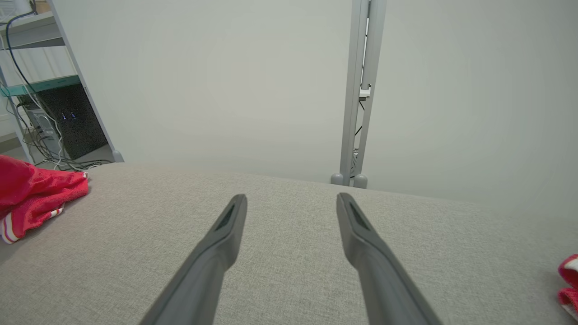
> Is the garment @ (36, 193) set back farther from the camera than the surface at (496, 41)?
No
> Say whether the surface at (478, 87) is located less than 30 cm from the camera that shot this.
No
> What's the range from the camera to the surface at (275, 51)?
Close to 59 cm.
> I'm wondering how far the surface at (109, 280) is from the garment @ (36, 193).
Approximately 27 cm.
